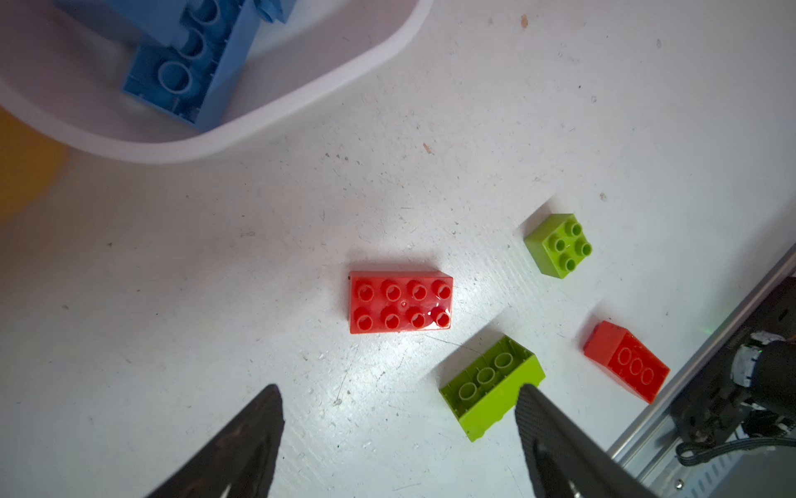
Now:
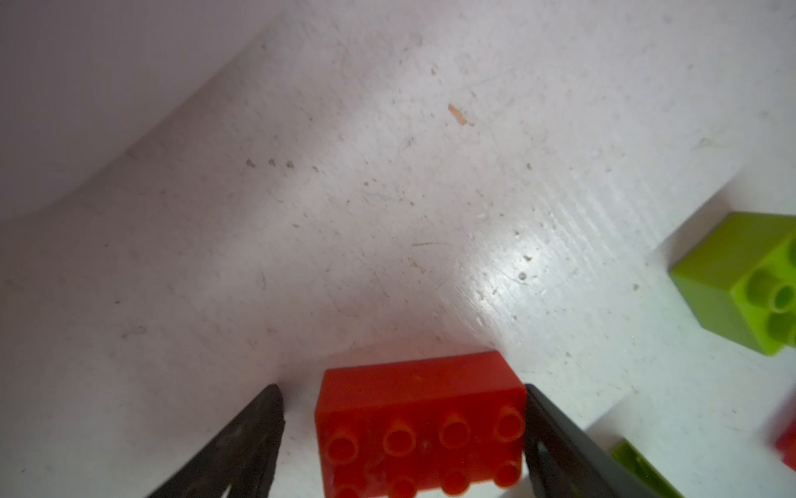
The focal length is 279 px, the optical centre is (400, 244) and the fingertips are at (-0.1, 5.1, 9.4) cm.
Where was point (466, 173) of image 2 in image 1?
[429, 176]
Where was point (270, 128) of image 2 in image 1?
[340, 140]
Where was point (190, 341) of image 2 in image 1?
[277, 244]
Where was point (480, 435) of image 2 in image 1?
[431, 296]
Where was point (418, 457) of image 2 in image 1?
[400, 305]
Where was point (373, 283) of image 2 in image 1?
[379, 225]
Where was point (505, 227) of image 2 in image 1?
[446, 205]
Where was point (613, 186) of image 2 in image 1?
[496, 193]
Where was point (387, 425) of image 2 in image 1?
[388, 283]
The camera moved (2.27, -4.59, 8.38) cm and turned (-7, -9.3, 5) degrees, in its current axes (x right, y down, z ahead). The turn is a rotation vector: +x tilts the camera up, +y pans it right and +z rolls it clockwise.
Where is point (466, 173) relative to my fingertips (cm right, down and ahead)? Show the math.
Same point in image 1: (429, 176)
Lens distortion: small, but non-square pixels can throw off triangulation
Depth by eye ≈ 8.9 cm
Right of the camera ≈ 2.1 cm
Down from the camera ≈ -2.1 cm
From the fingertips = (right, down, depth) − fingertips = (2.1, -2.1, 8.9) − (-0.1, 5.1, 9.4) = (2.2, -7.2, -0.5) cm
Between the fingers? no
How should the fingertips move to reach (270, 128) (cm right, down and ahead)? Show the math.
Same point in image 1: (340, 140)
Lens distortion: small
With the camera's turn undone = (340, 140) rotated by (7, 9.3, -5) degrees = (374, 106)
Parallax in x = 374 − 270 = 104 px
Pixels from centre = 374 − 400 = -26 px
Depth = (focal length × move right − pixels from centre × move ahead) ÷ parallax = (279 × 2.27 − (-26) × 8.38) ÷ 104 = (633.33 − (-217.88)) ÷ 104 = 851.21 ÷ 104 = 8.2 cm
Right of the camera ≈ -3.8 cm
Down from the camera ≈ -3.2 cm
From the fingertips = (right, down, depth) − fingertips = (-3.8, -3.2, 8.2) − (-0.1, 5.1, 9.4) = (-3.7, -8.3, -1.2) cm
Between the fingers? no
